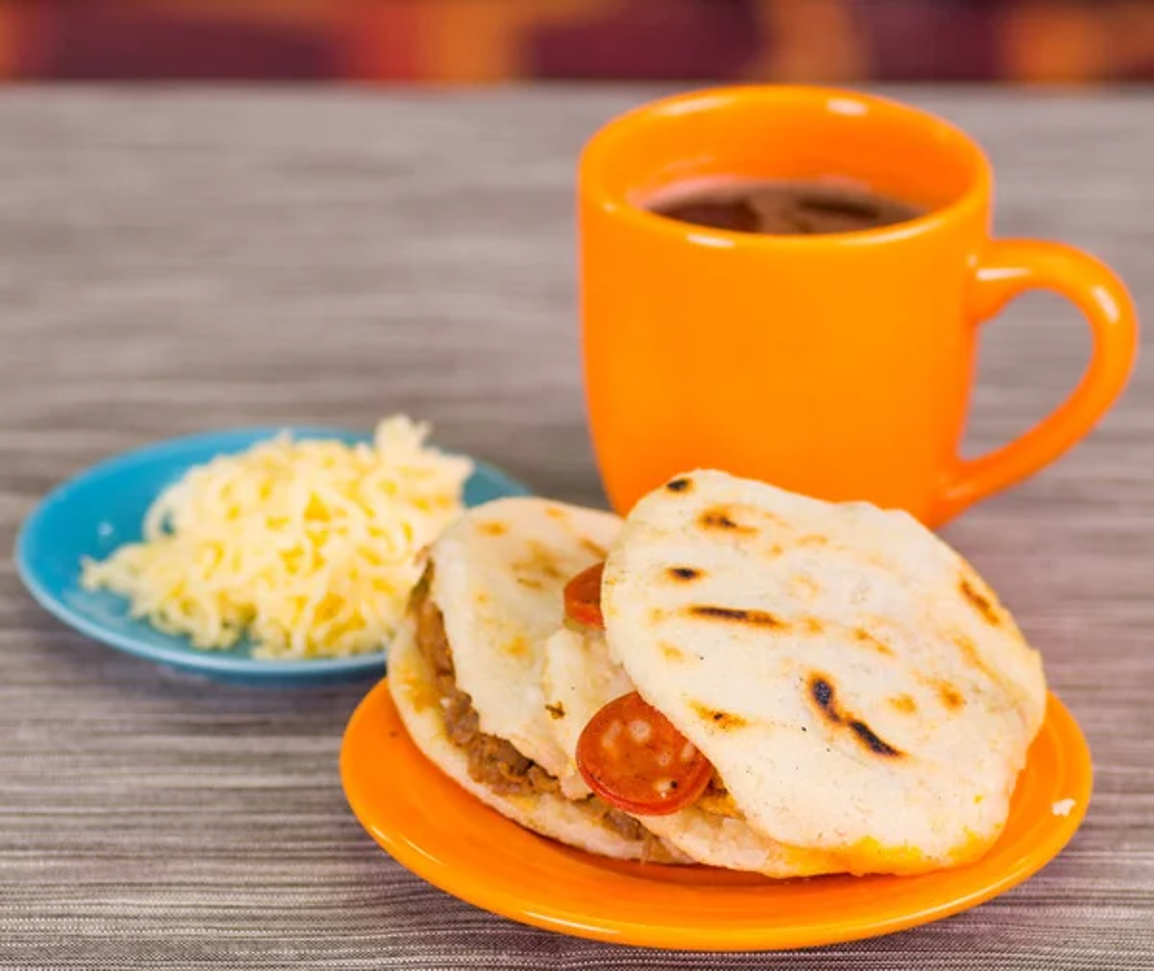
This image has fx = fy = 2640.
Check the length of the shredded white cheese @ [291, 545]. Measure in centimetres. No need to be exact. Looks like 9 centimetres.
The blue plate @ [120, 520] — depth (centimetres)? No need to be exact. The depth is 63 centimetres.
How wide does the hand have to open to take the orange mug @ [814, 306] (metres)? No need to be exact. About 0.09 metres, judging by the image.
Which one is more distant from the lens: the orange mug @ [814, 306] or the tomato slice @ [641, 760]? The orange mug is deeper.
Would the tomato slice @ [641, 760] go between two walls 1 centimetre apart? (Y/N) N.
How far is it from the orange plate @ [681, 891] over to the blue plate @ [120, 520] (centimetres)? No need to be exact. My estimate is 20 centimetres.
